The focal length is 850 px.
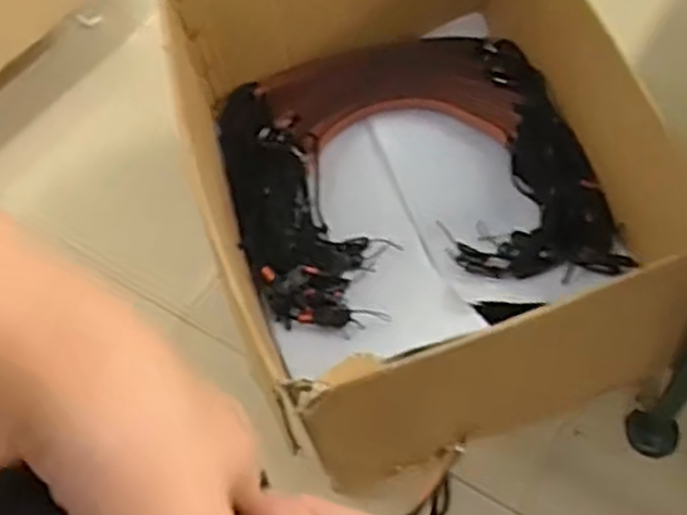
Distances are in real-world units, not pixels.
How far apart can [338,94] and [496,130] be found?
25.2 cm

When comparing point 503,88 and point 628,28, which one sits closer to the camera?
point 503,88

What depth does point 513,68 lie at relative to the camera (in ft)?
4.322

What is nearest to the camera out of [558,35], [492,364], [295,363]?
[492,364]

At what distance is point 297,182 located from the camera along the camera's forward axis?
128.7 cm

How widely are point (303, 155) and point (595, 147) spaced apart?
0.434 meters

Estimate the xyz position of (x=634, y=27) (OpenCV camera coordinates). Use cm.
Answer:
(59.4, -47.0, 170.8)

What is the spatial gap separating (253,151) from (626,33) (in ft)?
2.893

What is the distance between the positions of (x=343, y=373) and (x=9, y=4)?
1.101m

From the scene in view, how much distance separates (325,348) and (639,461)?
1.734ft

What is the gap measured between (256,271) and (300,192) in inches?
6.25

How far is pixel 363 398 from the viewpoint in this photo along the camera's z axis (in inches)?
35.19

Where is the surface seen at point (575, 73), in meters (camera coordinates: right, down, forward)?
(0.334, -0.265, 1.209)

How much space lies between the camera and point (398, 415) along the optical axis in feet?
3.158

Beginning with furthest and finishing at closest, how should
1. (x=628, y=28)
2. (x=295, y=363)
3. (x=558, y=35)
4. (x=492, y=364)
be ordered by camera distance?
(x=628, y=28) → (x=558, y=35) → (x=295, y=363) → (x=492, y=364)

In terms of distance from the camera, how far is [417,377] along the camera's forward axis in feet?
2.973

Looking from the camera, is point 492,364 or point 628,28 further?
point 628,28

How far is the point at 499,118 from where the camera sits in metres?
1.292

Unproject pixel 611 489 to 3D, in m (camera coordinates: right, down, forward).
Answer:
(0.410, 0.356, 1.287)

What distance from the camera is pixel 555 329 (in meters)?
0.931

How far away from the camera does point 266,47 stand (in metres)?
1.310

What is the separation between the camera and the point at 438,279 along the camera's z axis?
3.934 feet

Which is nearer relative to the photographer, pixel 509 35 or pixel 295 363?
pixel 295 363
